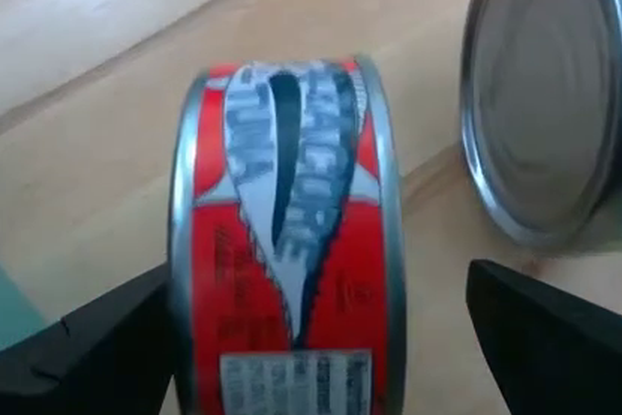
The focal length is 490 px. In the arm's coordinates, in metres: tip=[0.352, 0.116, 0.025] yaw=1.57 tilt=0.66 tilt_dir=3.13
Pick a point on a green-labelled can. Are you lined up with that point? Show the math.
Green-labelled can: pixel (613, 84)
Going straight down, the gripper lands at: (331, 278)
Error right in the picture: about 0.052 m
Error up in the picture: about 0.032 m
Picture right, in the arm's axes = (cos(yaw), sin(yaw)) = (cos(1.57), sin(1.57)) = (0.001, 1.000)
Picture up, in the arm's axes = (-sin(yaw), cos(yaw)) = (-1.000, 0.001)
Move = error right * picture right + error up * picture up = 0.052 * (0.001, 1.000) + 0.032 * (-1.000, 0.001) = (-0.032, 0.052) m
Target = tip + move = (0.352, 0.116) + (-0.032, 0.052) = (0.320, 0.168) m
Distance to move = sqrt((-0.032)^2 + 0.052^2) = 0.061 m
Lined up (within 0.02 m)? 0.061 >= 0.02, so no
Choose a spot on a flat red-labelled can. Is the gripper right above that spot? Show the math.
Flat red-labelled can: pixel (290, 243)
Going straight down, the gripper lands at: (331, 278)
Error right in the picture: about -0.010 m
Error up in the picture: about 0.000 m
Picture right, in the arm's axes = (cos(yaw), sin(yaw)) = (cos(1.57), sin(1.57)) = (0.001, 1.000)
Picture up, in the arm's axes = (-sin(yaw), cos(yaw)) = (-1.000, 0.001)
Move = error right * picture right + error up * picture up = -0.010 * (0.001, 1.000) + 0.000 * (-1.000, 0.001) = (0.000, -0.010) m
Target = tip + move = (0.352, 0.116) + (0.000, -0.010) = (0.352, 0.106) m
Distance to move = sqrt(0.000^2 + (-0.010)^2) = 0.010 m
Lined up (within 0.02 m)? 0.010 < 0.02, so yes
